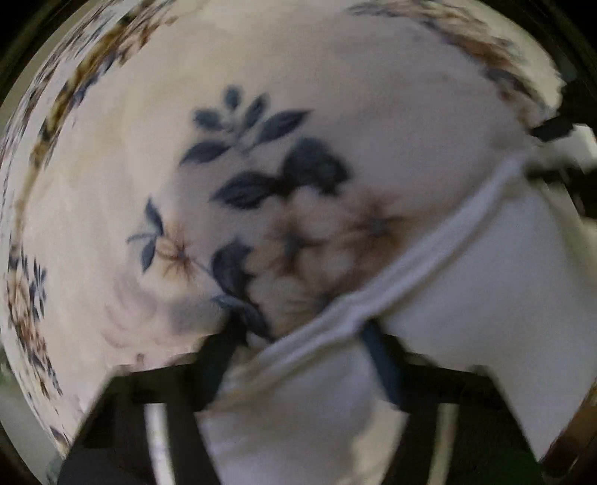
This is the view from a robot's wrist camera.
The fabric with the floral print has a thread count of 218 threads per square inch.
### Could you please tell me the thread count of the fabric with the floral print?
The fabric with the floral print has a thread count of 218 threads per square inch.

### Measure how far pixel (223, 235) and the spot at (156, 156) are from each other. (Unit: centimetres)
6.6

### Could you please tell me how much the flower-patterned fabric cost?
I'm sorry, but the photo doesn't show what the fabric cost, so I can't tell.

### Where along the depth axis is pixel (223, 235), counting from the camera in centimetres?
11.0

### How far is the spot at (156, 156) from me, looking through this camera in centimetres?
10.6

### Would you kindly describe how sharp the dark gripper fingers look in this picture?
The dark gripper fingers look blurry and out of focus.

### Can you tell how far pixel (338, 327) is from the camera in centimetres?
11.2

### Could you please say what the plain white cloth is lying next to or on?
The plain white cloth is lying on the fabric with the floral pattern.

